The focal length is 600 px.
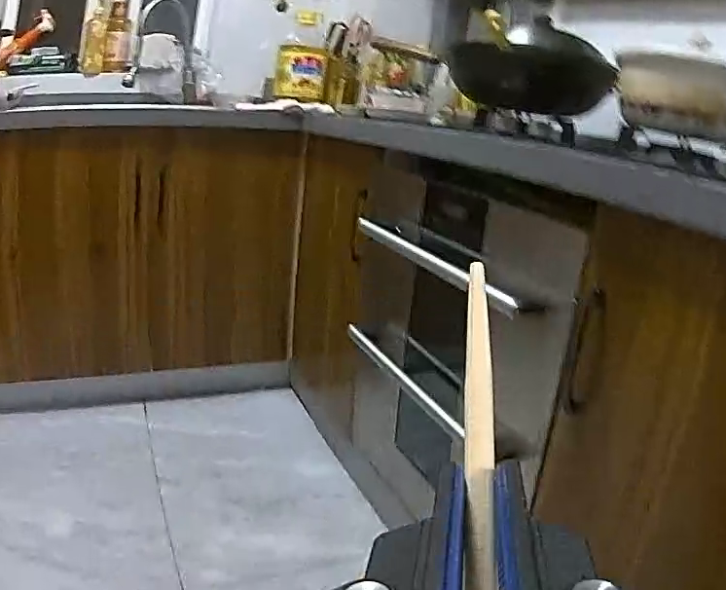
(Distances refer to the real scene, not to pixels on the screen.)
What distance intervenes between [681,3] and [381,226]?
0.822 m

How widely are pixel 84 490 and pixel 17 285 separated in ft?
1.756

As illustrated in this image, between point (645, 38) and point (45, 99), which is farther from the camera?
point (45, 99)

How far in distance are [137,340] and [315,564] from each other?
782mm

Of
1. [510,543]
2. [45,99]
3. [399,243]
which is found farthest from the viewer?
[45,99]

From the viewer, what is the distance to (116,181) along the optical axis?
137.7 centimetres

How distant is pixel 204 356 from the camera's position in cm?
161.5

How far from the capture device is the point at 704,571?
466mm

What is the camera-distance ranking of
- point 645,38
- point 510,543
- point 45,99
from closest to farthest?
point 510,543 → point 645,38 → point 45,99

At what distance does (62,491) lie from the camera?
1177 millimetres

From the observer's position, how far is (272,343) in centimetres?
169.0

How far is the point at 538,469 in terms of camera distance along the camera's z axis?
28.00 inches

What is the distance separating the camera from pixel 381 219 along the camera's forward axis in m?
1.124

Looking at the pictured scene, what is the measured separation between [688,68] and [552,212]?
0.308m

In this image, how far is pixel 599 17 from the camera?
4.264ft

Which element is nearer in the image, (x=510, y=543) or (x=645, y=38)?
(x=510, y=543)

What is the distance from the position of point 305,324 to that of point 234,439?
1.163 feet

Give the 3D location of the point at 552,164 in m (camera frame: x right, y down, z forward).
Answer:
(0.208, -0.149, 0.637)

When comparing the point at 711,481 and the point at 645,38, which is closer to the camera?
the point at 711,481

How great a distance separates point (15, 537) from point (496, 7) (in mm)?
1855

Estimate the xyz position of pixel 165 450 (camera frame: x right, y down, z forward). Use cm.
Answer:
(-49.4, 36.6, 138.2)

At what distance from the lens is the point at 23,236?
1.315 metres

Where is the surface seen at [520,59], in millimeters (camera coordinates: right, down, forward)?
(270, -433, 1006)
